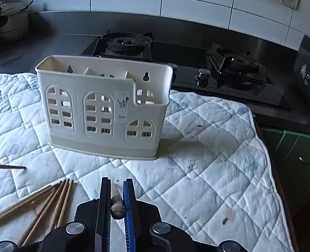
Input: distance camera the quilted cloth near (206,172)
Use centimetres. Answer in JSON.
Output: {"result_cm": 37.6}
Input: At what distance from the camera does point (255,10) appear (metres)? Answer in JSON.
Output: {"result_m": 0.915}
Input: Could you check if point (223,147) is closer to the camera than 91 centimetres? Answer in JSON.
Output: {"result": true}
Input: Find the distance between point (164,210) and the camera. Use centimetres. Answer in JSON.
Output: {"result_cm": 30.5}
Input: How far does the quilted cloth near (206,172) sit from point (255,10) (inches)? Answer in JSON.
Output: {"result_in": 36.5}
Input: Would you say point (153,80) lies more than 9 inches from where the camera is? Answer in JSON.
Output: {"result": true}
